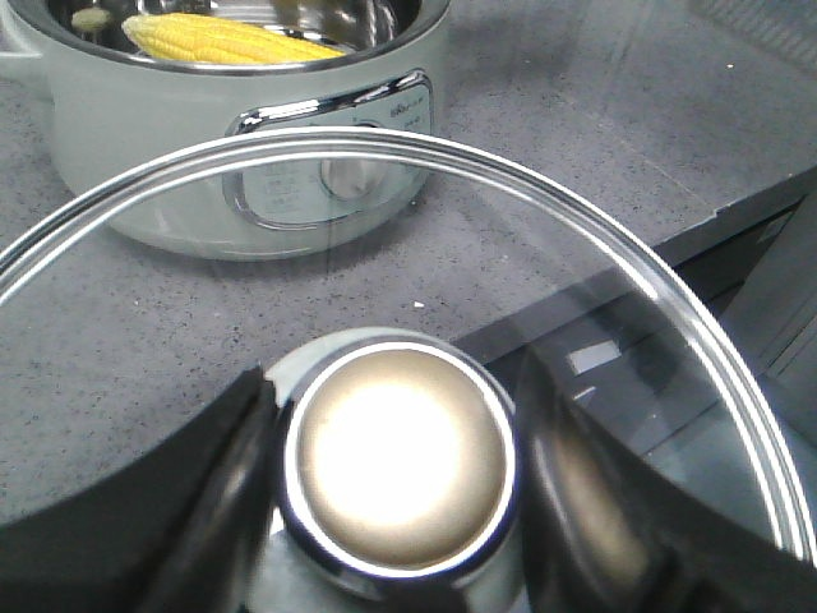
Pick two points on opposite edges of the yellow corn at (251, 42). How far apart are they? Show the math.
True size ≈ 13.9 cm
Endpoints: (126, 32), (336, 49)
Size in the image = sqrt((336 - 126)^2 + (49 - 32)^2) = 211 px
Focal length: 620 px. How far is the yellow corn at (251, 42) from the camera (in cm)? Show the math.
Distance from the camera = focal length * true size / size in the image = 620 * 13.9 / 211 = 40.8 cm
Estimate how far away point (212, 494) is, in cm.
8.3
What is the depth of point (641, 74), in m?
0.586
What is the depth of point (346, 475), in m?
0.102
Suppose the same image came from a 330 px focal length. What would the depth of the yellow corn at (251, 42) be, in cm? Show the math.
Distance from the camera = focal length * true size / size in the image = 330 * 13.9 / 211 = 21.7 cm
